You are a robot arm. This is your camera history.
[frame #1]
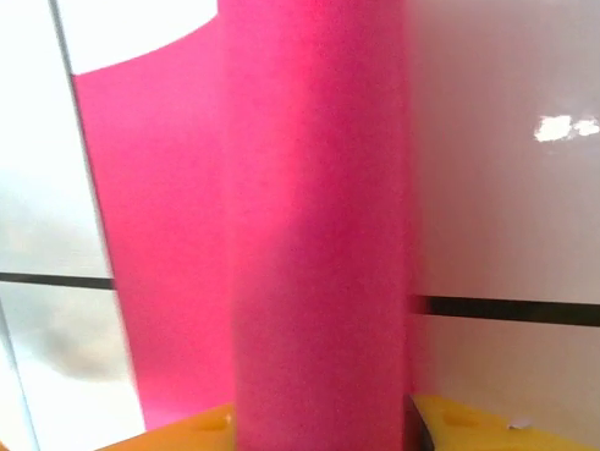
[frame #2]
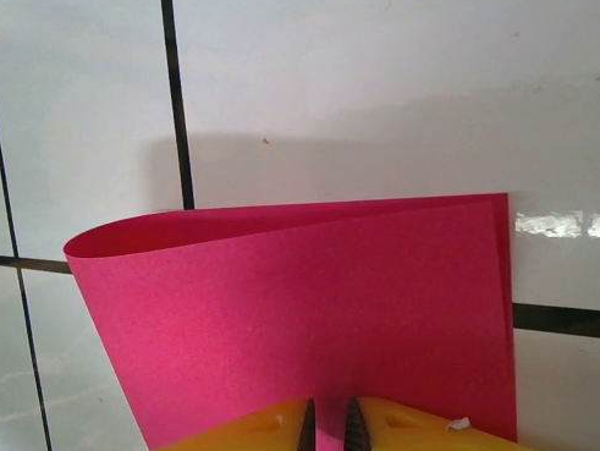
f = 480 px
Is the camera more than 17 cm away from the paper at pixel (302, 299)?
no
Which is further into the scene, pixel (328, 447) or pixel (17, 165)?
pixel (17, 165)
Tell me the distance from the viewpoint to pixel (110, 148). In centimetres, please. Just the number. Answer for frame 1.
14.7
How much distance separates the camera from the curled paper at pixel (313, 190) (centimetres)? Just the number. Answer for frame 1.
5.6
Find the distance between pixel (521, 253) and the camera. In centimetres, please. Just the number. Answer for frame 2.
6.9
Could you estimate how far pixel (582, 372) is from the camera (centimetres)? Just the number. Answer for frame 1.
7.9
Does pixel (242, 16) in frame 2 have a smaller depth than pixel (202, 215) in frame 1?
yes
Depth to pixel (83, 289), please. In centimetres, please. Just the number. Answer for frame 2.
11.8
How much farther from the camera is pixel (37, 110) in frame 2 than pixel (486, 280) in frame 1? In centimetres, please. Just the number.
6.6
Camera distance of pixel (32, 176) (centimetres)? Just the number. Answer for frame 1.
17.9
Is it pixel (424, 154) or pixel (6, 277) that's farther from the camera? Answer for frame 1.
pixel (6, 277)
